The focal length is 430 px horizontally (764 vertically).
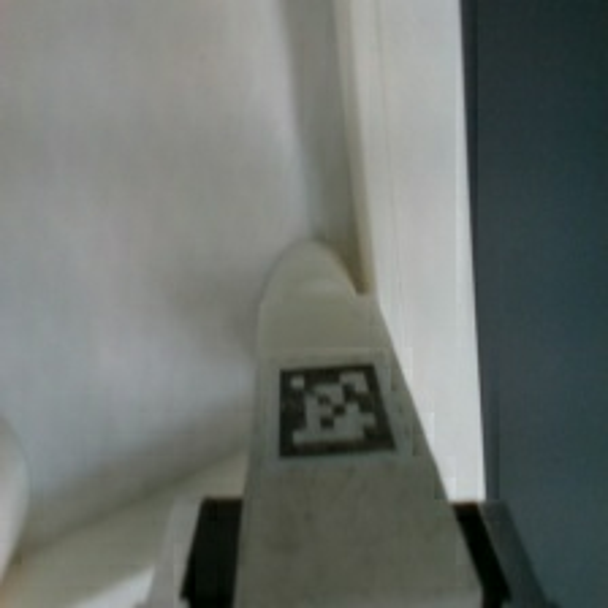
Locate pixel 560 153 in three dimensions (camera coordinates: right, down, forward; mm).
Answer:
(85, -28, 146)

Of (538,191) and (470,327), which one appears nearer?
(470,327)

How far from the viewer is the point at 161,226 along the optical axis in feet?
0.431

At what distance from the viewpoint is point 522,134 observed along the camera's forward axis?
14.3 cm

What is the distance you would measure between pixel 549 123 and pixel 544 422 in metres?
0.064

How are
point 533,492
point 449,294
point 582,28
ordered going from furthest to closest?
point 533,492 → point 582,28 → point 449,294

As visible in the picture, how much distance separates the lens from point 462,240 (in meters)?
0.116

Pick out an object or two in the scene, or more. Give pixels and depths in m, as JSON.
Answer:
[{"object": "leg", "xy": [413, 229], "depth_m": 0.114}]

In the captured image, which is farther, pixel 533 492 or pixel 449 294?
pixel 533 492

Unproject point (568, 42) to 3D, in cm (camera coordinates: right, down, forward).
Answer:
(8.4, -4.7, 13.9)

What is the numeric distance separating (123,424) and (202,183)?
0.053m

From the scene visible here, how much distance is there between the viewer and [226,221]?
133 mm

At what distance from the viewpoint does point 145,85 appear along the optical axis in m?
0.124

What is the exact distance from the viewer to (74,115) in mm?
123

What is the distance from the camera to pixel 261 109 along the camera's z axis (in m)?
0.128

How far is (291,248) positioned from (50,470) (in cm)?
9.0

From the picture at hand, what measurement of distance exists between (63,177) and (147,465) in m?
0.058

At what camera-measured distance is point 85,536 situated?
142 mm
